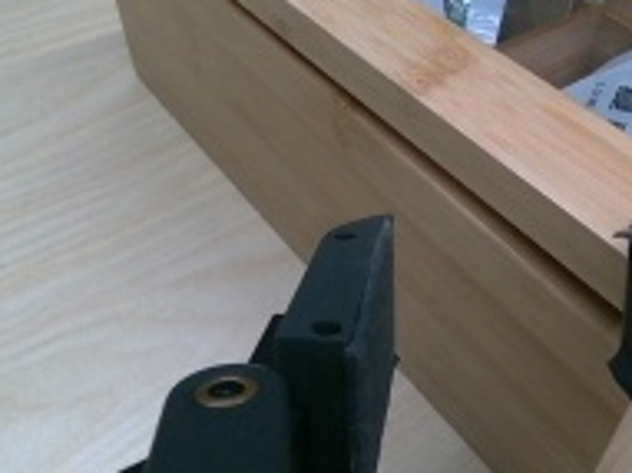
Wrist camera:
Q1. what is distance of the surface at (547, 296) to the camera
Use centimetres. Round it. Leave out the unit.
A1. 12

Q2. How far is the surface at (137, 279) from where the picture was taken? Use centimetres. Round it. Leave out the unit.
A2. 23

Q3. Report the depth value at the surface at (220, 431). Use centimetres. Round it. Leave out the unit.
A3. 7

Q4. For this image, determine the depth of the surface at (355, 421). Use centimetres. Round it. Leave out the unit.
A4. 8

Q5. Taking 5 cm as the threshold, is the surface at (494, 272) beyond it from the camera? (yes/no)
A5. yes

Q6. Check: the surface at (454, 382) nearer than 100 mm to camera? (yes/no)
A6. no

